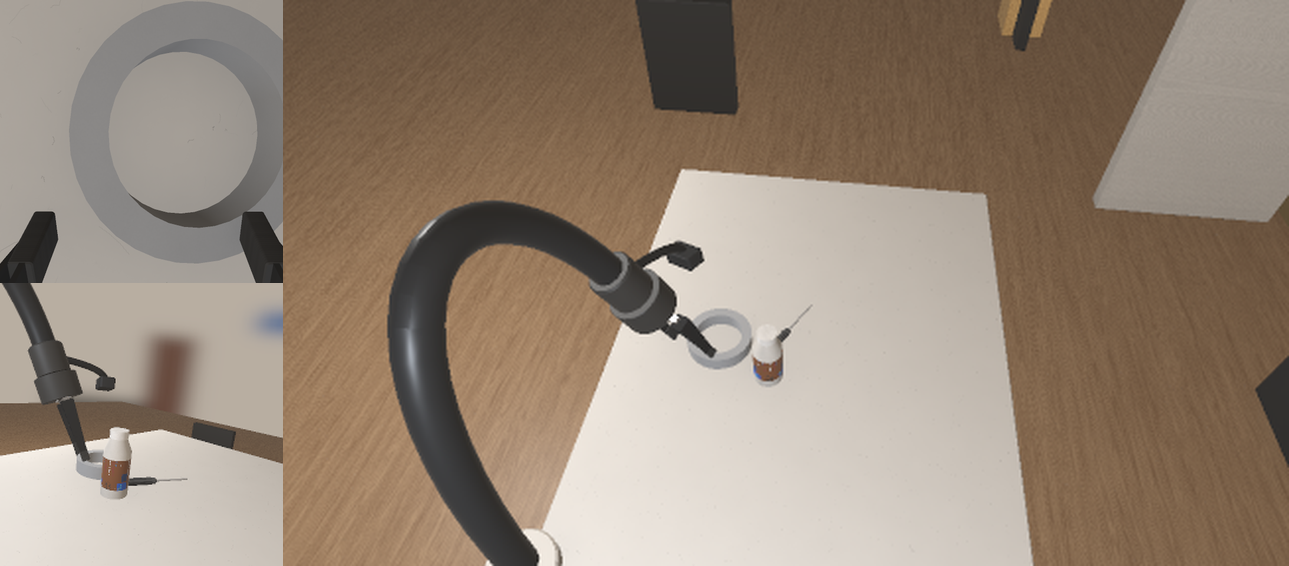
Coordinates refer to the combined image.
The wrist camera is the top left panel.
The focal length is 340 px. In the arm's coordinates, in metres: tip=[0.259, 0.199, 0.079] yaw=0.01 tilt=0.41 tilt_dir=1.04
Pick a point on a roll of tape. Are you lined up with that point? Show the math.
Roll of tape: at (271, 102)
Where the gripper would land: (139, 215)
Offset right in the picture ≈ 0.057 m
Offset up in the picture ≈ 0.050 m
Picture right, in the arm's axes = (cos(yaw), sin(yaw)) = (cos(0.01), sin(0.01)) = (1.000, 0.010)
Picture up, in the arm's axes = (-sin(yaw), cos(yaw)) = (-0.010, 1.000)
Move = offset right * picture right + offset up * picture up = 0.057 * (1.000, 0.010) + 0.050 * (-0.010, 1.000) = (0.057, 0.051) m
Target = tip + move = (0.259, 0.199) + (0.057, 0.051) = (0.316, 0.250) m
Distance to move = sqrt(0.057^2 + 0.051^2) = 0.076 m
Lined up (within 0.02 m)? 0.076 >= 0.02, so no
